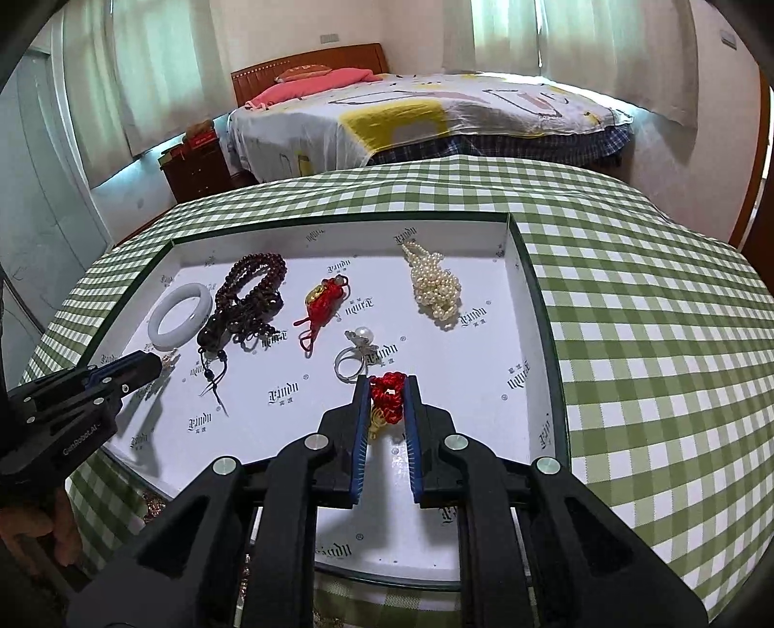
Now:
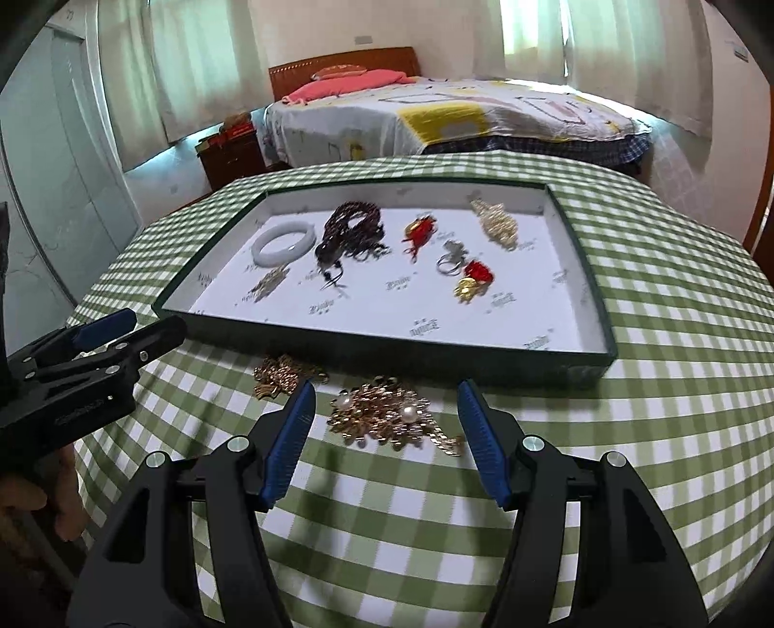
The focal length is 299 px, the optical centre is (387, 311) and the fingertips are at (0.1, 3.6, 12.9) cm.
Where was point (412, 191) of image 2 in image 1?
[328, 235]
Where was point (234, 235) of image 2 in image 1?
[138, 302]
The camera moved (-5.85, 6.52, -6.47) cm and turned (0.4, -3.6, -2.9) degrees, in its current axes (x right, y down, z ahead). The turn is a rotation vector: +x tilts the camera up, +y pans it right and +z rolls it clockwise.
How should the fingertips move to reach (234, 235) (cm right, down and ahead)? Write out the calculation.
In image 1: (138, 302)
Lens distortion: too large to triangulate
Depth ≈ 29.3 cm
Right of the camera ≈ -17.0 cm
Down from the camera ≈ -8.4 cm
From the fingertips = (right, down, depth) - fingertips = (-17.0, -8.4, 29.3) - (0.1, 3.6, 12.9) = (-17.1, -12.0, 16.4) cm
Between the fingers? no
